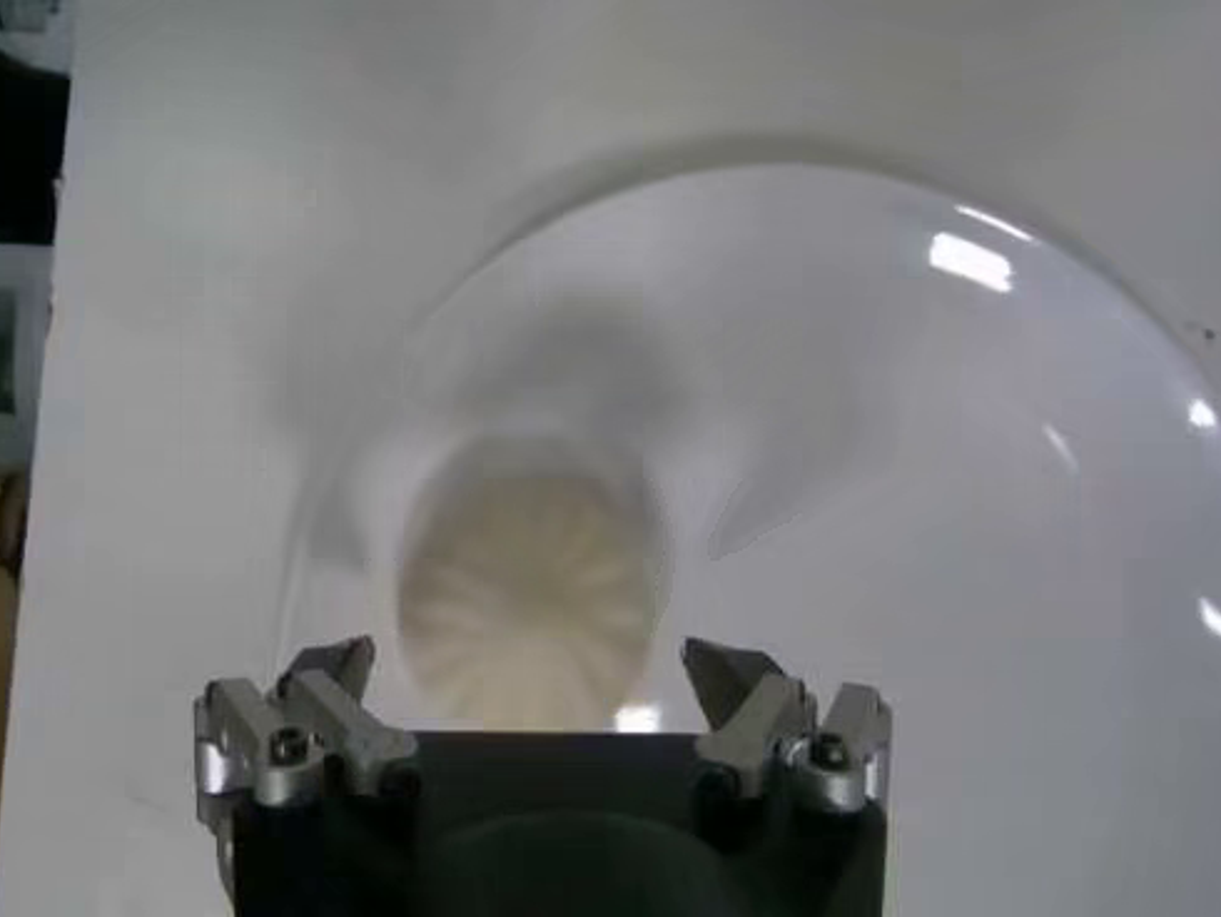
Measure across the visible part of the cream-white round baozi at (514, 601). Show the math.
Physical size ≈ 8.5 cm
Opposite edges: (399, 601), (656, 601)
Apparent size = 656 - 399 = 257 px
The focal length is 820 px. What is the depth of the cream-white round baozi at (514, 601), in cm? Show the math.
Distance = focal length * physical size / apparent size = 820 * 8.5 / 257 = 27.1 cm
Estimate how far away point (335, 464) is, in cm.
26.6
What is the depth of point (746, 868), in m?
0.13
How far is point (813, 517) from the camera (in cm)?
27.5
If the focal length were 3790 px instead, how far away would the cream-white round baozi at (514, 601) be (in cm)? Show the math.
Distance = focal length * physical size / apparent size = 3790 * 8.5 / 257 = 125.4 cm
